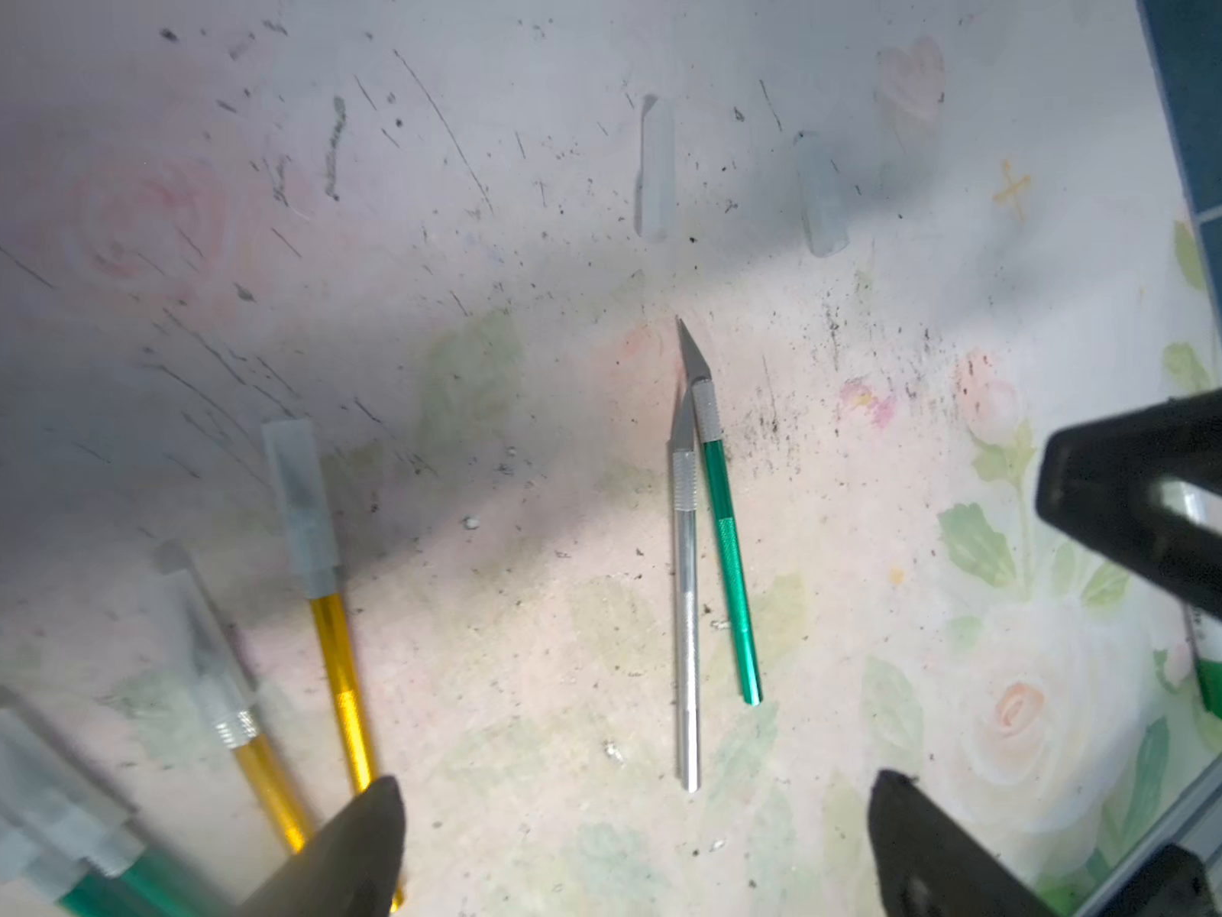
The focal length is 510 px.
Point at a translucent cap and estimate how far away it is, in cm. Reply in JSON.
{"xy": [297, 479], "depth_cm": 14.7}
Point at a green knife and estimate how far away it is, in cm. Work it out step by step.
Pixel: (699, 377)
Edges: (693, 341), (756, 704)
Size in pixels = sqrt((756 - 693)^2 + (704 - 341)^2) = 368 px
True size: about 12.4 cm
Distance from the camera = focal length * true size / size in pixels = 510 * 12.4 / 368 = 17.2 cm
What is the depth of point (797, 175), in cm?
19.4
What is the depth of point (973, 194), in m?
0.221
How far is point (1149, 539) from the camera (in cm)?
7.0
